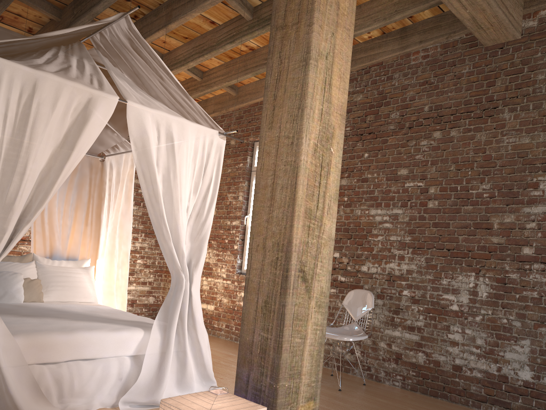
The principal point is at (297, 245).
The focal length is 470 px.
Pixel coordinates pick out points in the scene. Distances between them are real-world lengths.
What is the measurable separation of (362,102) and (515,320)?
8.96 ft

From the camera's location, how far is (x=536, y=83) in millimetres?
3905

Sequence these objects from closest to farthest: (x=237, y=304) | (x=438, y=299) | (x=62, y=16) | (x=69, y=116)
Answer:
(x=69, y=116) < (x=438, y=299) < (x=62, y=16) < (x=237, y=304)

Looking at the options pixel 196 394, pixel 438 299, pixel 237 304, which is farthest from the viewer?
pixel 237 304

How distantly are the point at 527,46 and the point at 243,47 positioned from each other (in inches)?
117

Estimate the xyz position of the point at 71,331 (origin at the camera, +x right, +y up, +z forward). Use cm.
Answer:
(-153, -58, 319)

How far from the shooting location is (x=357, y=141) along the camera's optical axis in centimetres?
510

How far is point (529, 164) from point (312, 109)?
2612 millimetres

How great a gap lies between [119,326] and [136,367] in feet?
1.14

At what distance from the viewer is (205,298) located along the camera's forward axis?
6.66 m

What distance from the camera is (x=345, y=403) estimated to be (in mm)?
3833

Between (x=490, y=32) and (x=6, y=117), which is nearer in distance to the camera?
(x=6, y=117)

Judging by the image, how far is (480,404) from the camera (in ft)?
13.0

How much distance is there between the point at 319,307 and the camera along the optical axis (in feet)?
7.04

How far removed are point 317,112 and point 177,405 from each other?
1.36 m

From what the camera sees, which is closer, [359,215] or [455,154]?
[455,154]

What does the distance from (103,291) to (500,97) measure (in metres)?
4.31

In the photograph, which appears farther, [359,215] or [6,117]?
[359,215]

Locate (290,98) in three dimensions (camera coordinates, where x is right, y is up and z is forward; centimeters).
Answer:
(-3, 65, 209)

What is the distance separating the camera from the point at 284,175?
207cm

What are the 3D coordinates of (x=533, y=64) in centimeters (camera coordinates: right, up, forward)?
(198, 152, 394)

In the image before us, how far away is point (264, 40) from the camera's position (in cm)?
520

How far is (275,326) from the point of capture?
6.63 ft
